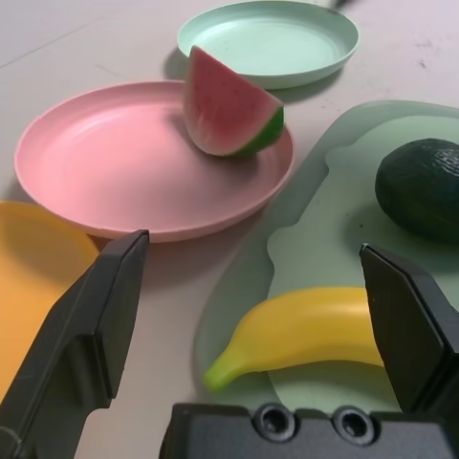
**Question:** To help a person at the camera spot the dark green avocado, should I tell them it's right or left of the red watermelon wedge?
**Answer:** Right.

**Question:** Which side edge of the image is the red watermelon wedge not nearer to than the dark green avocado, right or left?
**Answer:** Right.

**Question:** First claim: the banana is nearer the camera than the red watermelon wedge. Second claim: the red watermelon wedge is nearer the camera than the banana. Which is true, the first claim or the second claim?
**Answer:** The first claim.

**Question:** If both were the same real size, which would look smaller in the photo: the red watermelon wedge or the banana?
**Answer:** The red watermelon wedge.

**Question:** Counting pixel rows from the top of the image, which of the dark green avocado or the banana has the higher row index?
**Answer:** The banana.

